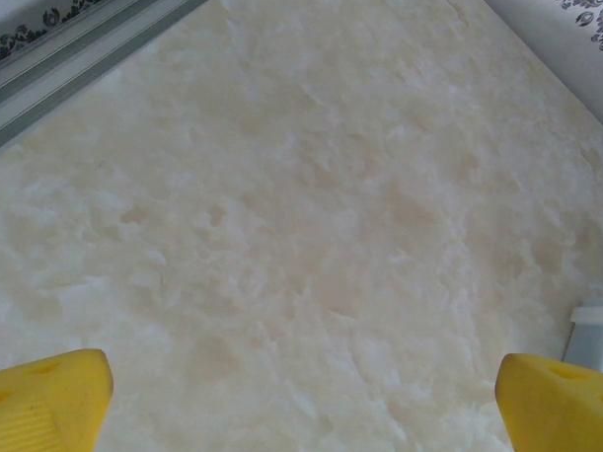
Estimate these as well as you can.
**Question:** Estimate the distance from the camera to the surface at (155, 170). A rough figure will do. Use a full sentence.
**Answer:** From the viewpoint of this photo, the surface at (155, 170) is 24 cm away.

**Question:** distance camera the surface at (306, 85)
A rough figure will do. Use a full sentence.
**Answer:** The camera sees the surface at (306, 85) at a depth of 30 cm.

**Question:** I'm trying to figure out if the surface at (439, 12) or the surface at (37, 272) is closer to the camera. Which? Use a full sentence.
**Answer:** Between the surface at (37, 272) and the surface at (439, 12), the nearer to the camera turns out to be the surface at (37, 272).

